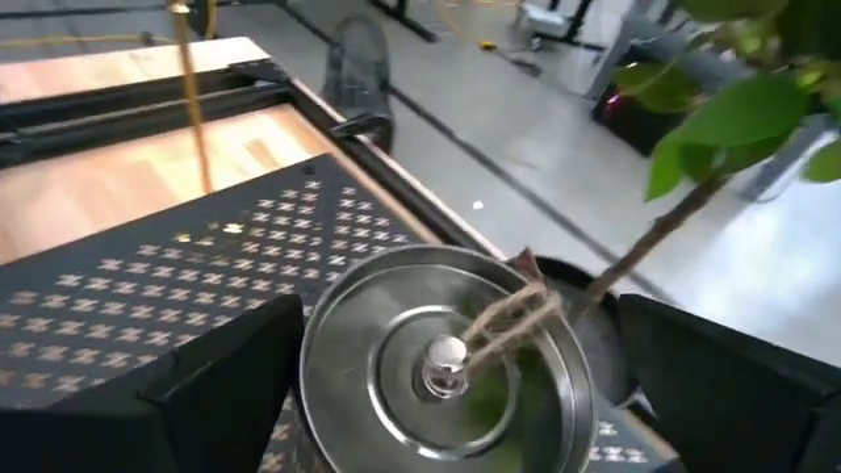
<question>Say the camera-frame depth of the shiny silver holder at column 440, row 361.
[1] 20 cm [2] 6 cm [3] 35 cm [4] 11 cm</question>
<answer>4</answer>
